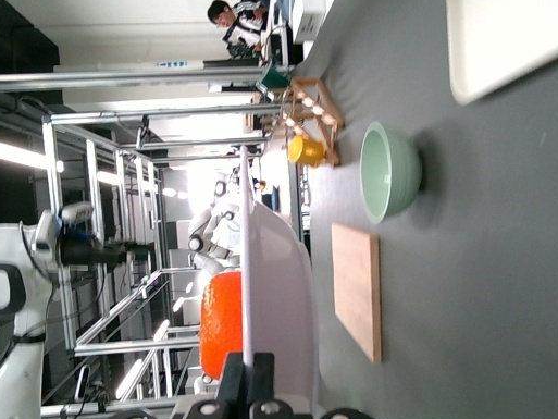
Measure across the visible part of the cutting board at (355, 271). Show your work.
Physical size ≈ 24.7 cm
Endpoints: (354, 229), (359, 345)
Apparent size = √((359 - 354)² + (345 - 229)²) = 116 px
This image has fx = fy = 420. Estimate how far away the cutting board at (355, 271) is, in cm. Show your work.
Distance from the camera = focal length · physical size / apparent size = 420 · 24.7 / 116 = 89.4 cm
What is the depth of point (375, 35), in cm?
70.2
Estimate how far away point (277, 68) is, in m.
1.204
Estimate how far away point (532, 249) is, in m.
0.353
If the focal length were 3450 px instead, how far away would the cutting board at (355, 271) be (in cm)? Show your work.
Distance from the camera = focal length · physical size / apparent size = 3450 · 24.7 / 116 = 734.6 cm
